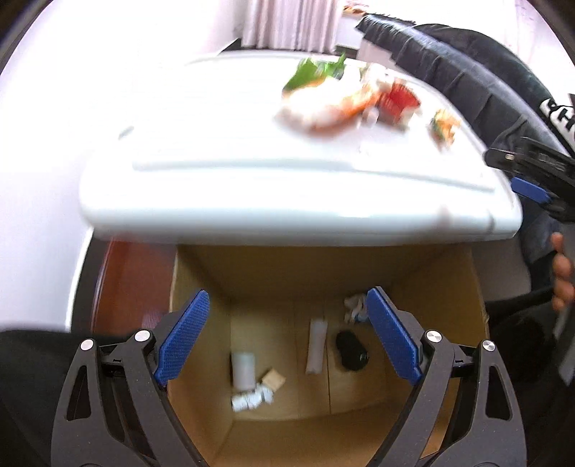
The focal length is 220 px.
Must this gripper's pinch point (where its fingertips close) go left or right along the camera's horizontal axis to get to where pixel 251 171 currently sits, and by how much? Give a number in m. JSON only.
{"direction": "left", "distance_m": 0.034}

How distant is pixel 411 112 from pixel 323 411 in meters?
0.581

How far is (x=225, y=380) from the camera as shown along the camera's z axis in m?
0.332

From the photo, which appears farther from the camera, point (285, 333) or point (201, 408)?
point (285, 333)

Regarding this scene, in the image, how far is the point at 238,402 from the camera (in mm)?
335

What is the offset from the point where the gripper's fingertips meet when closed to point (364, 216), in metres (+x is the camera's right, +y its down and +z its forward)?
(0.063, -0.049, 0.046)

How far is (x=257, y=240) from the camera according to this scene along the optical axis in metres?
0.182

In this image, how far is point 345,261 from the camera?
0.279m

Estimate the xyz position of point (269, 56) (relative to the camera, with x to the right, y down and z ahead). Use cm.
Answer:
(-4.4, -38.8, 37.0)

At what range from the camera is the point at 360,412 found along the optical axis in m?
0.340

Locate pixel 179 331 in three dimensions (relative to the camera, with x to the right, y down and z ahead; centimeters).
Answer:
(-4.5, 4.0, 7.5)

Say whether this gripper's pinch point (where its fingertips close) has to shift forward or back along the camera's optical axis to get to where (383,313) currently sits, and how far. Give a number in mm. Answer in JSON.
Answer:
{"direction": "back", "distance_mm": 40}

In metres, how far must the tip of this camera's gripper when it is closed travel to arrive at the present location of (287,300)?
0.359

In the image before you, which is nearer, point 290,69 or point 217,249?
point 217,249

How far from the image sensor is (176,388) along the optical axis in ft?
0.486

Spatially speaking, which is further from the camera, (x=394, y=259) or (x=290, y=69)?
(x=290, y=69)

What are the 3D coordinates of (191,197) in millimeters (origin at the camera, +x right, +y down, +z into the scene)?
(-81, -30, 167)

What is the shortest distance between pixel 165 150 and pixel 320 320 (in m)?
0.432

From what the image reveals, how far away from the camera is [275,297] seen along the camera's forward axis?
1.487ft

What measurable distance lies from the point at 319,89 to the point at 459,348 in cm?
29.1

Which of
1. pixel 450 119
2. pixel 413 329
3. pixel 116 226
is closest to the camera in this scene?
pixel 413 329

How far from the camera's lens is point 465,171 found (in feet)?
0.778

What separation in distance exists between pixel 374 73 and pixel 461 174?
20.7cm

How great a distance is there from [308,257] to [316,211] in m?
0.096

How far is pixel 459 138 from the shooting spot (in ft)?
0.955

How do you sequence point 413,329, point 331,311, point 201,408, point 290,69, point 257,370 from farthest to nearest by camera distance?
point 331,311 > point 257,370 > point 290,69 > point 201,408 > point 413,329

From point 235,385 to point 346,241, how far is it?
0.366 m
